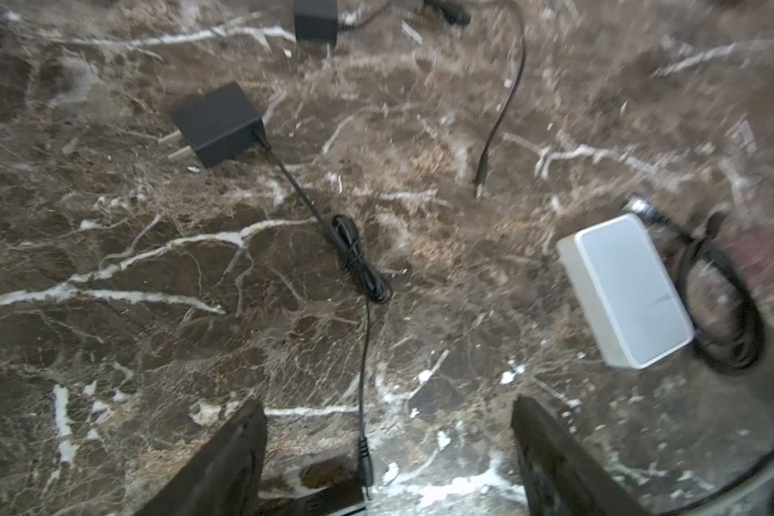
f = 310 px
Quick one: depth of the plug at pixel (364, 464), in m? 0.193m
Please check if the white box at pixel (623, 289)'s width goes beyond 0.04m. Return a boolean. True
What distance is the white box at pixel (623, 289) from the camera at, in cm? 24.6cm
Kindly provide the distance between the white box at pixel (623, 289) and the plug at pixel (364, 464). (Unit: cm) 22.6cm
